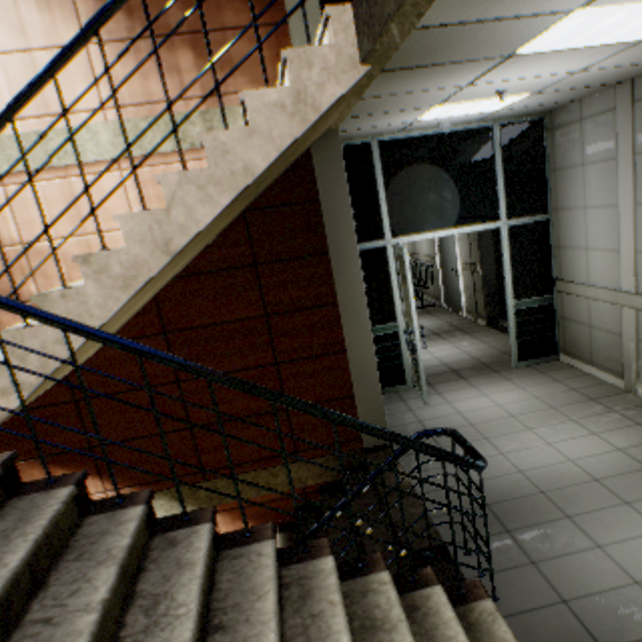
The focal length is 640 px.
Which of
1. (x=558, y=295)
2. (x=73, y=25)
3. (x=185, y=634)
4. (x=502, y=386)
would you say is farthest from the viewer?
(x=558, y=295)

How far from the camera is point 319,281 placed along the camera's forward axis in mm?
6759

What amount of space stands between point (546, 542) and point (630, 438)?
7.01ft

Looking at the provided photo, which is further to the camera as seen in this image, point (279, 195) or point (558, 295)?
point (558, 295)

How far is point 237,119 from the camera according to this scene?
21.3 ft

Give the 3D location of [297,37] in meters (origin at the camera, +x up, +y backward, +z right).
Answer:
(2.46, -6.44, -0.13)

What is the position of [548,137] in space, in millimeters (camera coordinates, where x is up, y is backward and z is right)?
(2333, -8675, 3039)

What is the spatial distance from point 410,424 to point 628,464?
277cm

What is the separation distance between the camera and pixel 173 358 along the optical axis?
3314mm

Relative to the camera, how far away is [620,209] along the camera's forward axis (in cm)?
701

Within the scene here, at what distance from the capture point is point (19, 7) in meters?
6.30

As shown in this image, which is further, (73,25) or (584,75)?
(73,25)

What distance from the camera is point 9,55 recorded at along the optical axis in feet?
20.8

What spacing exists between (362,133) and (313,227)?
1.90m

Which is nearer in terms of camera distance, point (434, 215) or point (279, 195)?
point (279, 195)

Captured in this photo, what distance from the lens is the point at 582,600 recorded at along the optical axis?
3564 millimetres

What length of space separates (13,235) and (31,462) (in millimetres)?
2187

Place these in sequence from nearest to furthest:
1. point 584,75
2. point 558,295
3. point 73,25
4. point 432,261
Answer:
point 584,75 → point 73,25 → point 558,295 → point 432,261

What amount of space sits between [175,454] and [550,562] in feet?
13.7

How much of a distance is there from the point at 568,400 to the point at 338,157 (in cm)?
375

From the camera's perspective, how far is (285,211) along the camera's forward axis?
6651 millimetres

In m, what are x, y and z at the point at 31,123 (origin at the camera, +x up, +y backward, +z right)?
(1.61, -6.41, -2.44)

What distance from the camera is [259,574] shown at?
9.93ft
